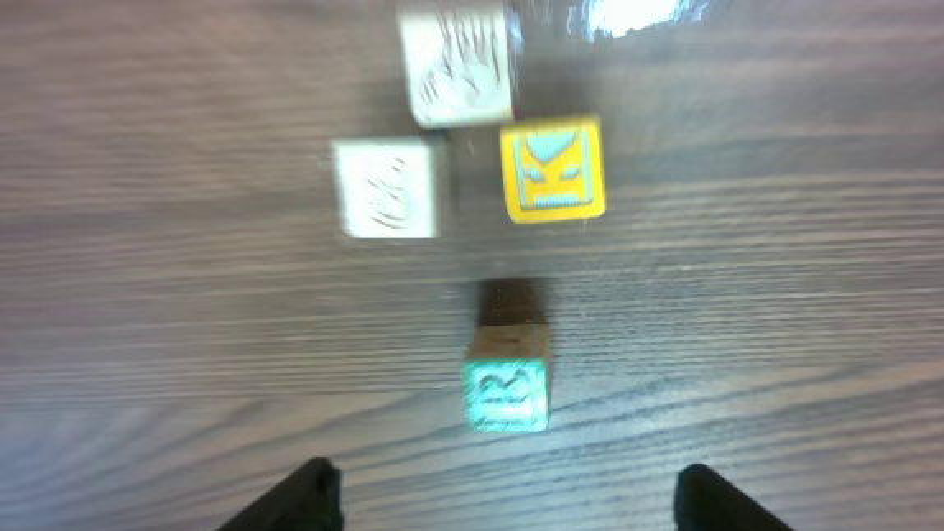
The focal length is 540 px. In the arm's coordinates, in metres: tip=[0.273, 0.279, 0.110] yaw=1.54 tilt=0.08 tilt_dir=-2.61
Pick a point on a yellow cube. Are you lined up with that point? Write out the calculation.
Yellow cube: pixel (550, 148)
Where the gripper would land: (537, 273)
Gap right in the picture ≈ 0.003 m
Gap up in the picture ≈ 0.050 m
Picture right, in the arm's axes = (cos(yaw), sin(yaw)) = (cos(1.54), sin(1.54)) = (0.031, 1.000)
Picture up, in the arm's axes = (-sin(yaw), cos(yaw)) = (-1.000, 0.031)
Move = gap right · picture right + gap up · picture up = 0.003 · (0.031, 1.000) + 0.050 · (-1.000, 0.031) = (-0.050, 0.005) m
Goal = tip + move = (0.273, 0.279) + (-0.050, 0.005) = (0.223, 0.284) m
Distance to move = √((-0.050)² + 0.005²) = 0.050 m
Lined up (within 0.02 m)? 0.050 ≥ 0.02, so no
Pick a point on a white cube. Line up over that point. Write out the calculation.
White cube: pixel (388, 166)
Where the gripper would land: (537, 273)
Gap right in the picture ≈ -0.047 m
Gap up in the picture ≈ 0.045 m
Picture right, in the arm's axes = (cos(yaw), sin(yaw)) = (cos(1.54), sin(1.54)) = (0.031, 1.000)
Picture up, in the arm's axes = (-sin(yaw), cos(yaw)) = (-1.000, 0.031)
Move = gap right · picture right + gap up · picture up = -0.047 · (0.031, 1.000) + 0.045 · (-1.000, 0.031) = (-0.046, -0.046) m
Goal = tip + move = (0.273, 0.279) + (-0.046, -0.046) = (0.227, 0.233) m
Distance to move = √((-0.046)² + (-0.046)²) = 0.065 m
Lined up already (within 0.02 m)? 0.065 ≥ 0.02, so no
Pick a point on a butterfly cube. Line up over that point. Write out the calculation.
Butterfly cube: pixel (505, 364)
Where the gripper would land: (537, 273)
Gap right in the picture ≈ -0.010 m
Gap up in the picture ≈ -0.022 m
Picture right, in the arm's axes = (cos(yaw), sin(yaw)) = (cos(1.54), sin(1.54)) = (0.031, 1.000)
Picture up, in the arm's axes = (-sin(yaw), cos(yaw)) = (-1.000, 0.031)
Move = gap right · picture right + gap up · picture up = -0.010 · (0.031, 1.000) + (-0.022) · (-1.000, 0.031) = (0.022, -0.011) m
Goal = tip + move = (0.273, 0.279) + (0.022, -0.011) = (0.295, 0.268) m
Distance to move = √(0.022² + (-0.011)²) = 0.025 m
Lined up already (within 0.02 m)? 0.025 ≥ 0.02, so no
